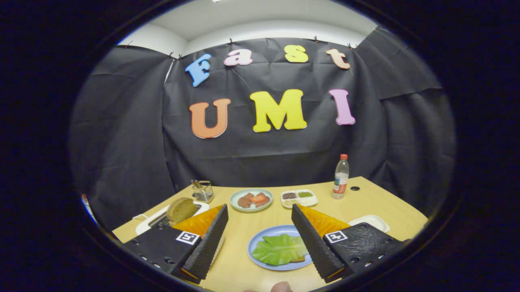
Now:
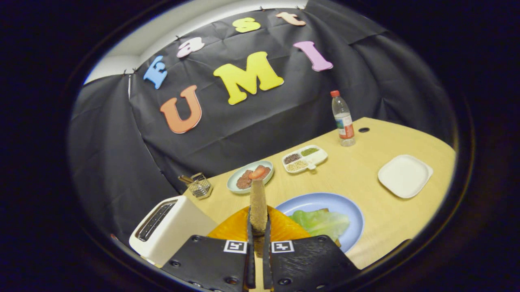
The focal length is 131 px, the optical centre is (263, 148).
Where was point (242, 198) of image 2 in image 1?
[239, 214]
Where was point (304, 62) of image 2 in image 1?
[331, 112]
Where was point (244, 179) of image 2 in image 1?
[245, 199]
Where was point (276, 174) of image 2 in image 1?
[273, 204]
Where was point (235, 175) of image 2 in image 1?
[238, 193]
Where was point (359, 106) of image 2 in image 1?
[362, 163]
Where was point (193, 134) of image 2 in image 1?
[211, 143]
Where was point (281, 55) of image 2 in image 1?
[314, 99]
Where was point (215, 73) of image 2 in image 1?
[251, 96]
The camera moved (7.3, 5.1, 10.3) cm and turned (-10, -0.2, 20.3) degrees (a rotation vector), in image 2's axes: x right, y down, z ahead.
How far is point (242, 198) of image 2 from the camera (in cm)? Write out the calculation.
In image 1: (239, 214)
Lens distortion: too large to triangulate
Depth by eye ~ 39.3 cm
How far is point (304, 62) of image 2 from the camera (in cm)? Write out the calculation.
In image 1: (331, 112)
Lens distortion: too large to triangulate
Depth by eye ~ 61.4 cm
